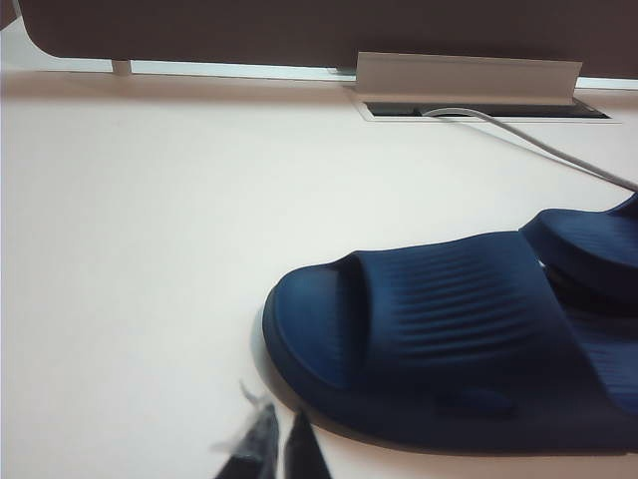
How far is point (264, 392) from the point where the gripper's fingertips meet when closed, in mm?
155

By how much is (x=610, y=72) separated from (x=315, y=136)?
0.583 m

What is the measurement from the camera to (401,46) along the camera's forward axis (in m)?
0.672

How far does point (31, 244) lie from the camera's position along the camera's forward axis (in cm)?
32.0

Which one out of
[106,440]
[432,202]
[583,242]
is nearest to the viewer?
[106,440]

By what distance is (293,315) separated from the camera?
253 millimetres

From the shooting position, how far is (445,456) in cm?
22.2

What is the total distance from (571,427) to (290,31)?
0.585 meters

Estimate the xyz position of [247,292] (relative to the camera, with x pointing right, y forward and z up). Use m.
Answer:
(-0.053, 0.302, -0.035)

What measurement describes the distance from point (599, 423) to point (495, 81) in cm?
60.4

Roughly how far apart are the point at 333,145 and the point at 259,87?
8.06 inches

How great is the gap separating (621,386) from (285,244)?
0.751 ft

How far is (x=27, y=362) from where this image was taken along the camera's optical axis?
9.58 inches

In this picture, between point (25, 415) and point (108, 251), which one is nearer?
point (25, 415)

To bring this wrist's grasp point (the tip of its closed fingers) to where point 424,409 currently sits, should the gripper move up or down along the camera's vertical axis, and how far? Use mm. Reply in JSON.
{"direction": "down", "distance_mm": 42}

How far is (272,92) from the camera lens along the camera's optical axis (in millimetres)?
634

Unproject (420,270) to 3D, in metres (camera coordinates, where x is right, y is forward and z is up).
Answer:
(0.051, 0.250, -0.017)

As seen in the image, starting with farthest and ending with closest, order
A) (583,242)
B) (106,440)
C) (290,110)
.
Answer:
(290,110), (583,242), (106,440)

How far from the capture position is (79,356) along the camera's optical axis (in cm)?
24.9

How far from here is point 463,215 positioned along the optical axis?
0.410 m

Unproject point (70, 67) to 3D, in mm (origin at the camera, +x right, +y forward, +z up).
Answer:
(-357, 631, 241)

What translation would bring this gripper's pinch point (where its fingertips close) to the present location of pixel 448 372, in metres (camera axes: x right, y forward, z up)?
(0.065, 0.116, -0.024)

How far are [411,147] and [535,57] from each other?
36.3cm

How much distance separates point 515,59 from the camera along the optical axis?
0.695m

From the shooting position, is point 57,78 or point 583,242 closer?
point 583,242

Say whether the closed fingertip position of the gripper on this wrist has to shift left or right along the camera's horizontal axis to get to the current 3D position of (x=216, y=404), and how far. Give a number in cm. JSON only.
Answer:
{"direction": "left", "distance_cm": 4.8}

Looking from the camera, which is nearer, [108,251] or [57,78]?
[108,251]
